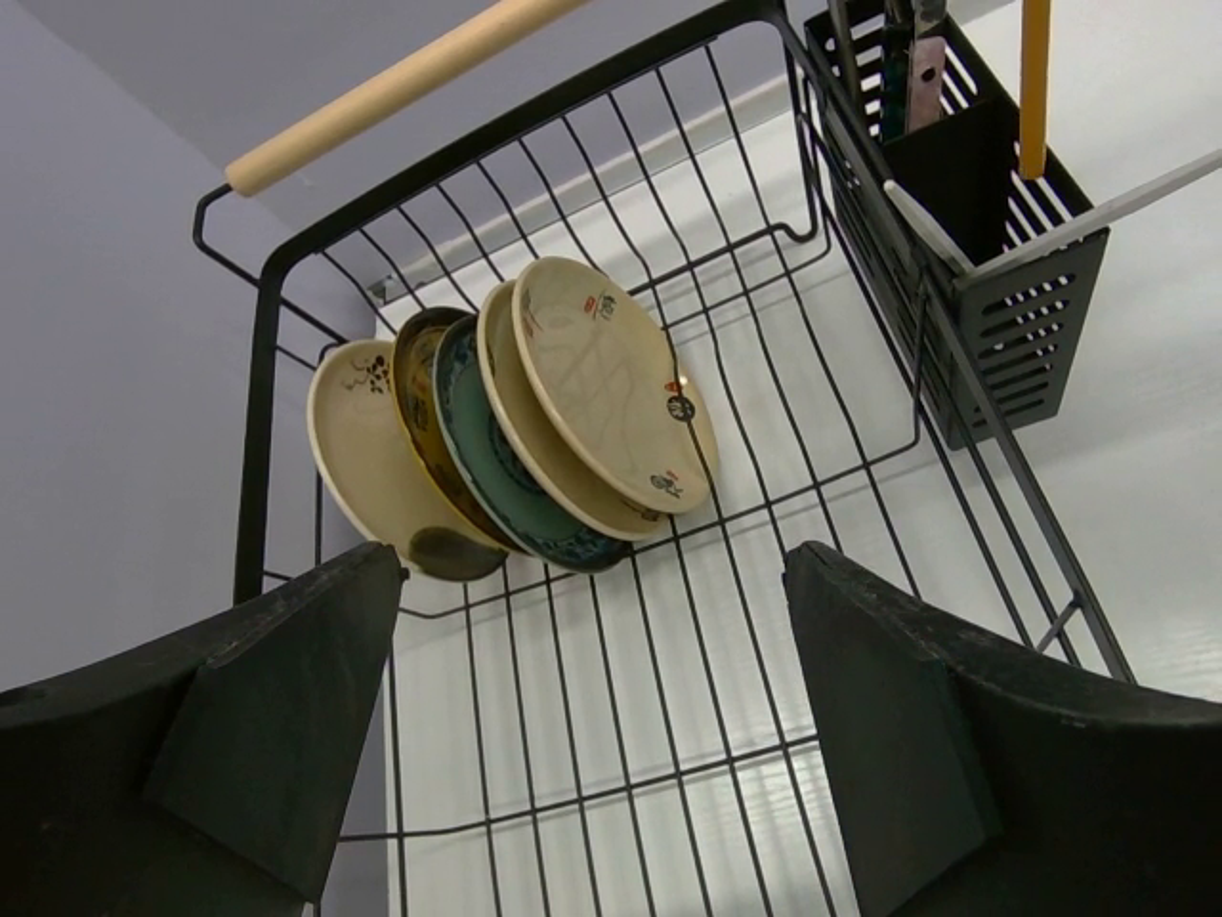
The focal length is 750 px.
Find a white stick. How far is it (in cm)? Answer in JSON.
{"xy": [927, 228], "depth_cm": 23.8}
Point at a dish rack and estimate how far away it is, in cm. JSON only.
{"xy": [604, 740], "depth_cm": 39.2}
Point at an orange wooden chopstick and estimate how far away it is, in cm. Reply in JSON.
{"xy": [1033, 81], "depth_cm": 21.3}
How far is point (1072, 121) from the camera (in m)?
0.42
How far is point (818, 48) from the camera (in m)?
0.31
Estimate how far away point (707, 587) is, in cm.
40.2
